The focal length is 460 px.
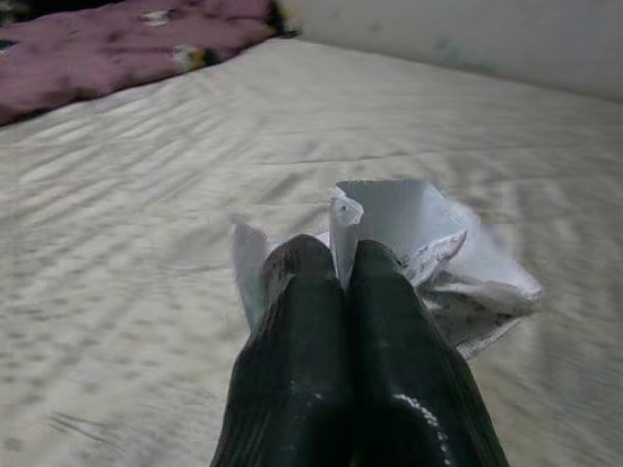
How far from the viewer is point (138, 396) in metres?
0.25

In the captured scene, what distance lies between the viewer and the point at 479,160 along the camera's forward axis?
0.65 meters

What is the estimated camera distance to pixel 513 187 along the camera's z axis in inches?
22.96

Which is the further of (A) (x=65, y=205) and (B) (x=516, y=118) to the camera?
(B) (x=516, y=118)

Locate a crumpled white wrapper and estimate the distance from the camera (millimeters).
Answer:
(425,252), 112 millimeters

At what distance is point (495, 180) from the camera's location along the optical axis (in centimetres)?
59.3

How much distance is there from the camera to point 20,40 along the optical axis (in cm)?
84.1

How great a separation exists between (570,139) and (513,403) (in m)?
0.69

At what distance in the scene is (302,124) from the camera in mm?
679

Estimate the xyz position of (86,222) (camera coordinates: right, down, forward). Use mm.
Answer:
(-194, -10, 390)

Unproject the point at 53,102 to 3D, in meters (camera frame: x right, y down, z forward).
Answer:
(-0.347, -0.176, 0.608)

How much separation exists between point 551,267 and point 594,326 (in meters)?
0.08

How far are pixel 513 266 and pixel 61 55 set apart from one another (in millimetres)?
842

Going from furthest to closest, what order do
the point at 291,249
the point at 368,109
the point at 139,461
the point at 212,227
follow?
the point at 368,109
the point at 212,227
the point at 139,461
the point at 291,249

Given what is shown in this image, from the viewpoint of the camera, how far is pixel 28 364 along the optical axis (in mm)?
258

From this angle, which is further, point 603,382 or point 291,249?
point 603,382

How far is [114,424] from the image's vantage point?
233mm

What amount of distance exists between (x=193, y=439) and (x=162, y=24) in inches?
40.44
